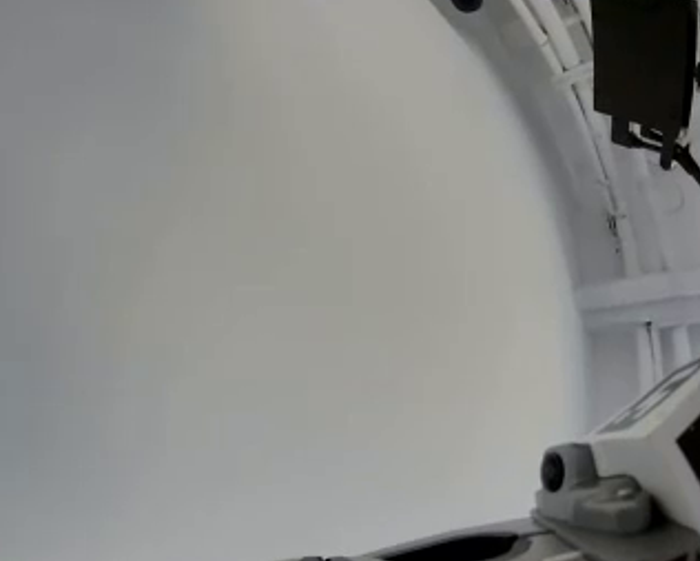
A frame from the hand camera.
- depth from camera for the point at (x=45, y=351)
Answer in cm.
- 20.3 cm
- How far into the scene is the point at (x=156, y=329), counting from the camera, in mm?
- 275 mm
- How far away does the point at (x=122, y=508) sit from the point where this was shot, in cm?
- 19.7 cm
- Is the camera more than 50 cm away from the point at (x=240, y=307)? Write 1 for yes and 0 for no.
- 0
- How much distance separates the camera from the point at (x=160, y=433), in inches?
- 9.6 in
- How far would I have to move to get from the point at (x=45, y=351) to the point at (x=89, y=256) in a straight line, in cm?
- 9.2 cm
